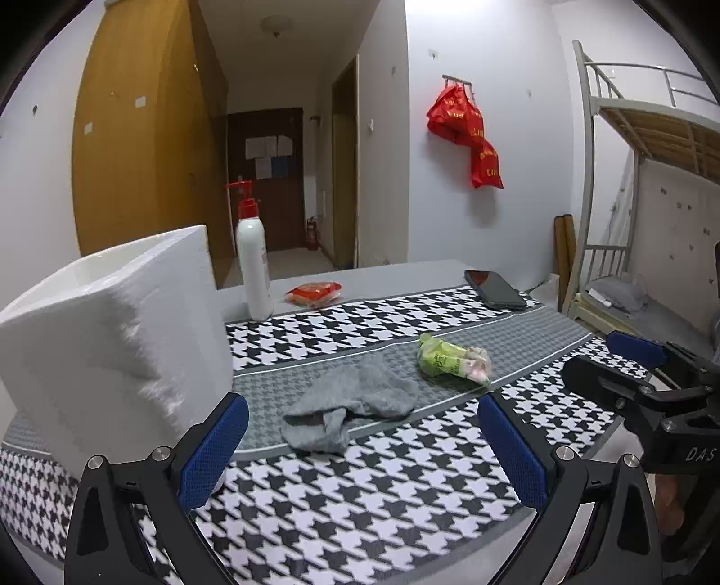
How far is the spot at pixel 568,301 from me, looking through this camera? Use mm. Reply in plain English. Along the camera's viewing axis, the spot at pixel 568,301 is 1148 mm out.
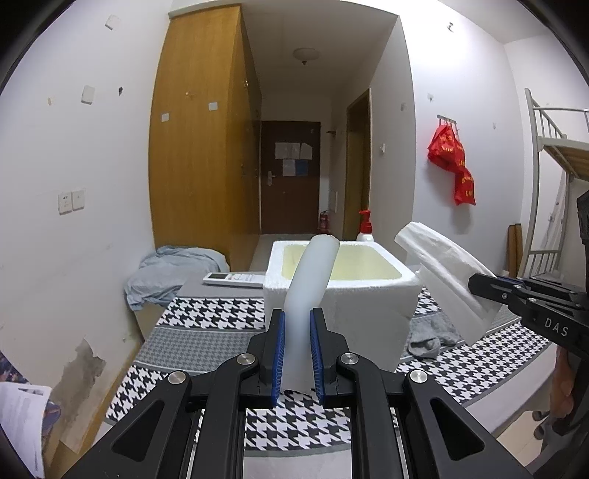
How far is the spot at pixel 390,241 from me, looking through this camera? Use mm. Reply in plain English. Along the camera's viewing axis, the spot at pixel 390,241 is 1794 mm out.
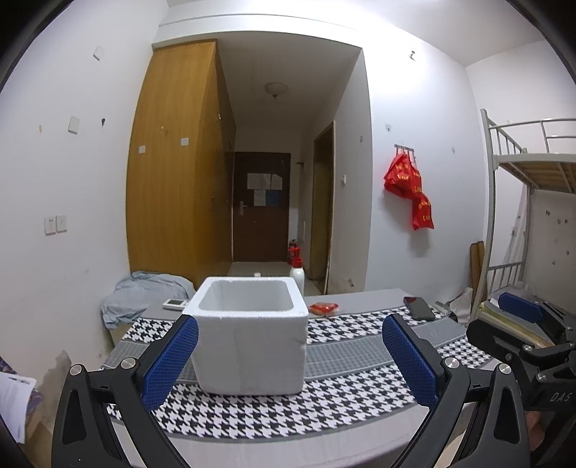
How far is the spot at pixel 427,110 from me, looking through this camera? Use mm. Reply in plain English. Along the camera's viewing axis, the spot at pixel 427,110 is 1446 mm out.
